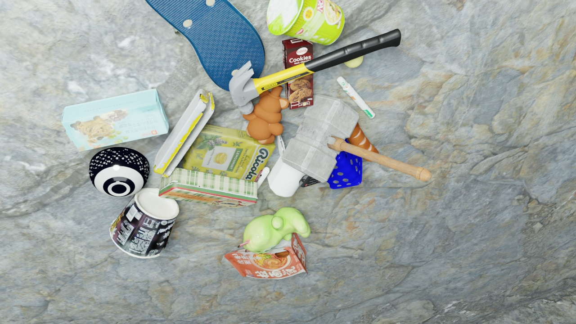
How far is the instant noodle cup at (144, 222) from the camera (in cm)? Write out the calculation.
Endpoints: (169, 198), (129, 255)
Physical size ≈ 15.8 cm
Apparent size = √((169 − 129)² + (255 − 198)²) = 70 px
Focal length ≈ 410 px
Distance = focal length × physical size / apparent size = 410 × 15.8 / 70 = 92.5 cm
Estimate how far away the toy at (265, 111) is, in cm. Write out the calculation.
Endpoints: (282, 88), (246, 130)
Physical size ≈ 11.4 cm
Apparent size = √((282 − 246)² + (130 − 88)²) = 55 px
Distance = focal length × physical size / apparent size = 410 × 11.4 / 55 = 85.0 cm
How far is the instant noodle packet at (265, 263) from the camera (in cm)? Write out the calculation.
Endpoints: (237, 270), (305, 250)
Physical size ≈ 21.6 cm
Apparent size = √((305 − 237)² + (270 − 250)²) = 71 px
Distance = focal length × physical size / apparent size = 410 × 21.6 / 71 = 124.7 cm
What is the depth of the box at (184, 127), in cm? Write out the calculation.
Endpoints: (211, 93), (157, 173)
Physical size ≈ 19.3 cm
Apparent size = √((211 − 157)² + (173 − 93)²) = 97 px
Distance = focal length × physical size / apparent size = 410 × 19.3 / 97 = 81.6 cm
